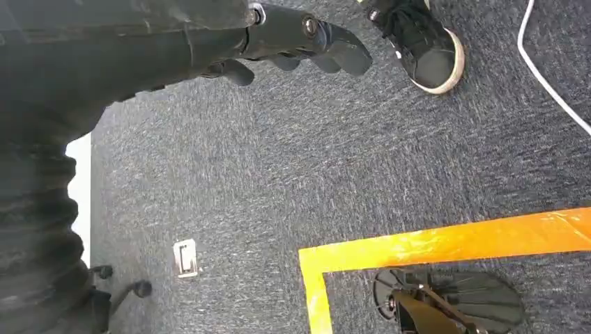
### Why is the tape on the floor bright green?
It's actually yellow-orange.

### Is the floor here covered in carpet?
Yes, the floor is covered in carpet.

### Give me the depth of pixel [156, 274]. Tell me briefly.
From where the picture was taken, pixel [156, 274] is about 1.064 m away.

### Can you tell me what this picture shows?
A black robotic hand and arm reach over a grey floor with a dark sneaker, a white cable, a corner of bright tape and a dark round-based object nearby.

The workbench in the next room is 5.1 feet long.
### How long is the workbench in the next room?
5.1 feet.

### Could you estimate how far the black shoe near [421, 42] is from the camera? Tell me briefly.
Relative to the camera, the black shoe near [421, 42] sits at a depth of 0.475 m.

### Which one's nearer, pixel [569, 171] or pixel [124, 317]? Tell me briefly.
Comparing how far pixel [569, 171] and pixel [124, 317] are from the camera, the nearer is pixel [569, 171].

